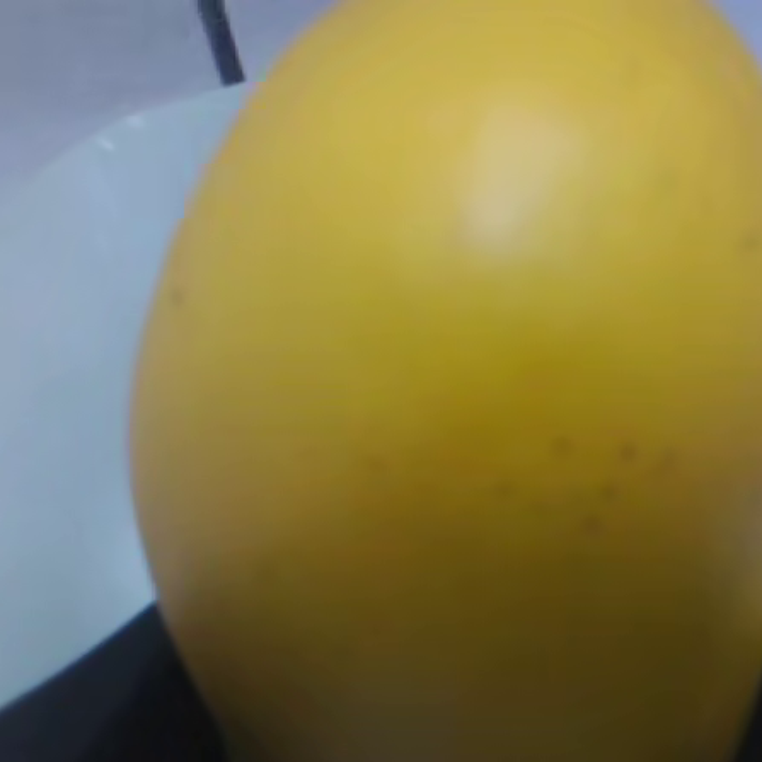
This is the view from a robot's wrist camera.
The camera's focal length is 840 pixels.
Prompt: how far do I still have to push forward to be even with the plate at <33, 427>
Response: Roughly 0.04 meters.

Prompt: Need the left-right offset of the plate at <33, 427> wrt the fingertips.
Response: Left 0.08 meters.

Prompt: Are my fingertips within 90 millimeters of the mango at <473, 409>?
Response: Yep.

